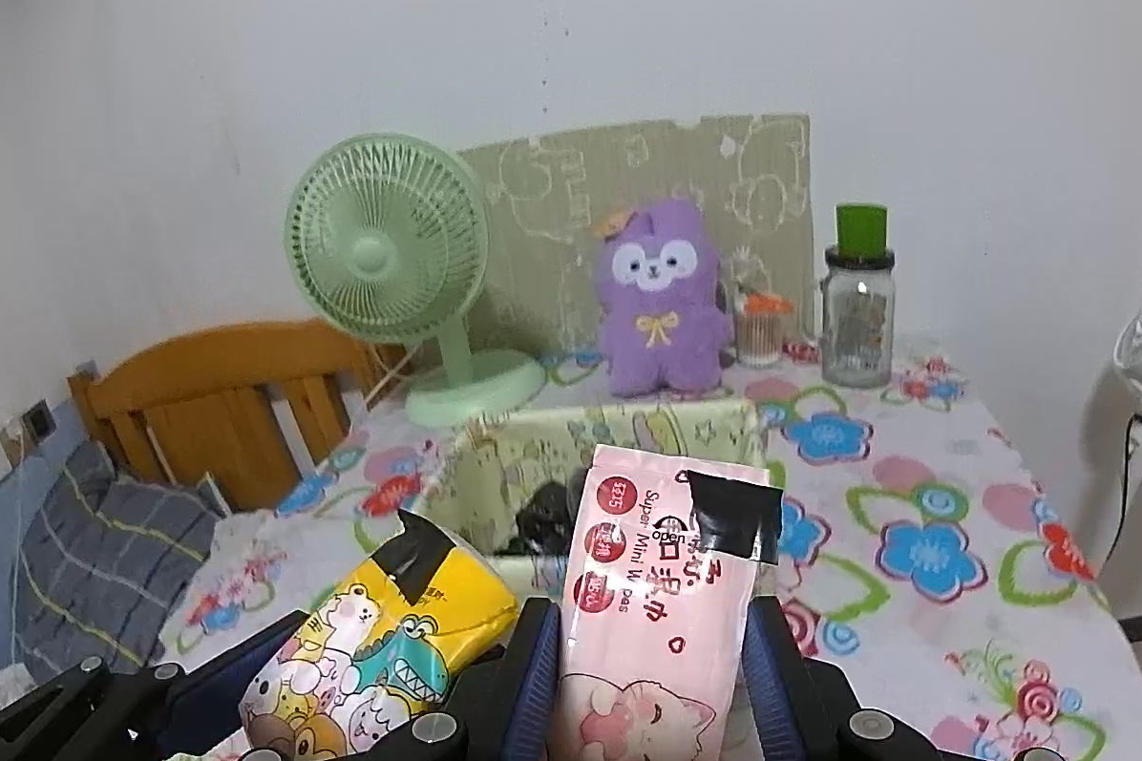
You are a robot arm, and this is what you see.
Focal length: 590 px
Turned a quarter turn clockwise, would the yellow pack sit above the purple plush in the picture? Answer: yes
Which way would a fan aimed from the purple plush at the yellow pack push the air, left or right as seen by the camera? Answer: left
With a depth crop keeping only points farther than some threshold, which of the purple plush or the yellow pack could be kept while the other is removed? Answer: the purple plush
